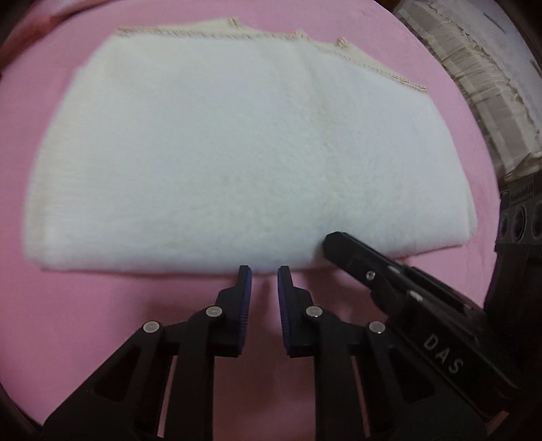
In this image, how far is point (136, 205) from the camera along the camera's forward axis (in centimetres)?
13.8

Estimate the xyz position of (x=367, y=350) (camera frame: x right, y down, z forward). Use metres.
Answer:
(0.039, 0.052, 0.065)

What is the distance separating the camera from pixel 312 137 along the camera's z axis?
0.173 m

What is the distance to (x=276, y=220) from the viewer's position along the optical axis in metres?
0.157

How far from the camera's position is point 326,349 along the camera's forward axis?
6.1cm

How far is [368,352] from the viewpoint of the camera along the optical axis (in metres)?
0.063

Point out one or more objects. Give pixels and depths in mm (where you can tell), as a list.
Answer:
- pink bed sheet (85,322)
- white fluffy garment (210,159): 154 mm

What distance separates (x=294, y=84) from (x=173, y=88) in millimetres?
121

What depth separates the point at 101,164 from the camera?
0.439ft

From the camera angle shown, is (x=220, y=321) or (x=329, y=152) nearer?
(x=220, y=321)

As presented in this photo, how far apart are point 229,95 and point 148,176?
0.334ft

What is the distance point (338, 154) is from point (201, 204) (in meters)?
0.124

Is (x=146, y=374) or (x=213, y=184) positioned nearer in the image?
(x=146, y=374)

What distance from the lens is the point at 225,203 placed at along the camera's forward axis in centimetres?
15.2

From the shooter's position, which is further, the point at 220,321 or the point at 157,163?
the point at 157,163

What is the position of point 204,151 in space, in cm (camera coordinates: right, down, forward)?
(-5.1, -5.3, 15.4)

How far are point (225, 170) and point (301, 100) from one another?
104 mm

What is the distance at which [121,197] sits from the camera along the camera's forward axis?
0.136 metres
